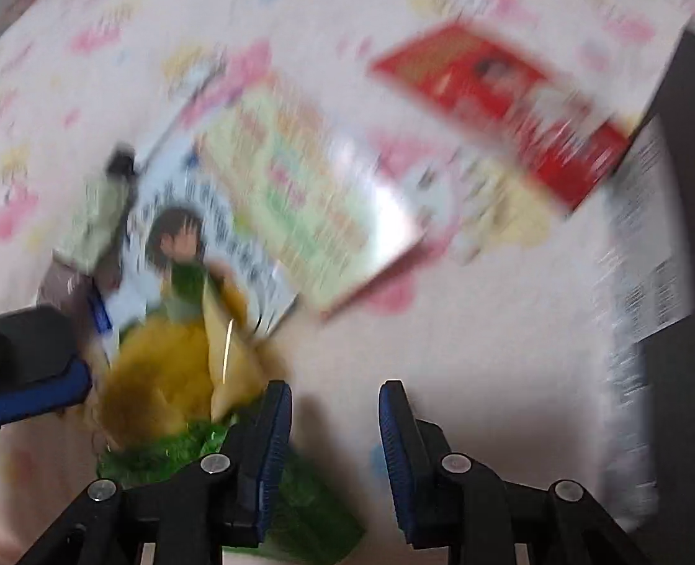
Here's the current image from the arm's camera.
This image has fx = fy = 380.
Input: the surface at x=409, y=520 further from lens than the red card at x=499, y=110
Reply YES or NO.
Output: NO
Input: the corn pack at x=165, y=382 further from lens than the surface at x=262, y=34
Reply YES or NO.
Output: NO
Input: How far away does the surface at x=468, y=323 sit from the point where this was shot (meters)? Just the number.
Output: 0.137
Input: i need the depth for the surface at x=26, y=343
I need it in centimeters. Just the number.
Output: 6.3
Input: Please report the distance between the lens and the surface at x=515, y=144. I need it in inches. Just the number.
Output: 6.5
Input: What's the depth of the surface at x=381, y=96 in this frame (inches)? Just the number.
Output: 7.3
